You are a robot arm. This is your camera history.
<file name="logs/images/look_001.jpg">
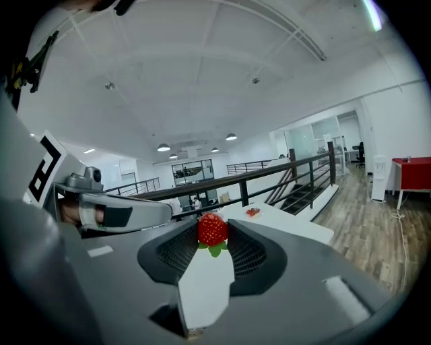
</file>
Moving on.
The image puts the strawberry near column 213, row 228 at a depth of 0.1 m.
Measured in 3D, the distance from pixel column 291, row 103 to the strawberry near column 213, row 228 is 4.1 m.
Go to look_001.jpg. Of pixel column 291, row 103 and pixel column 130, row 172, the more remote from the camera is pixel column 130, row 172.
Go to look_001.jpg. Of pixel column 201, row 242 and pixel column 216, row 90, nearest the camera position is pixel column 201, row 242.
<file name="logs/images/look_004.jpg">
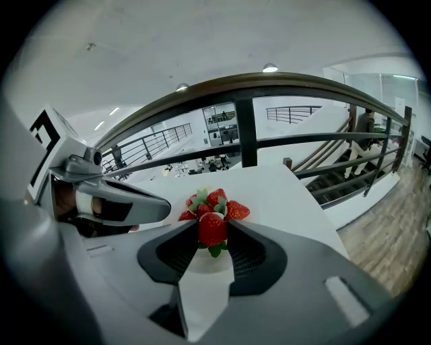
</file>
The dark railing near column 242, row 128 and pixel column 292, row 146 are 2.1 m apart.
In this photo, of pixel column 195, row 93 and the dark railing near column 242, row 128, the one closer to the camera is pixel column 195, row 93.
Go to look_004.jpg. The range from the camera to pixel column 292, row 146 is 1.7 m.
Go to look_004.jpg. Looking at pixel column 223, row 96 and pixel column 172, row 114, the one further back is pixel column 172, row 114.
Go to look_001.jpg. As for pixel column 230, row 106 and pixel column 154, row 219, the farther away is pixel column 230, row 106.
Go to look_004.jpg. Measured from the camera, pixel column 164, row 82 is 3.2 m away.
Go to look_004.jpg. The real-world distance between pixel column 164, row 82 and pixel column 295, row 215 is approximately 5.4 m.
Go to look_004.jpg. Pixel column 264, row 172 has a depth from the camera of 0.2 m.
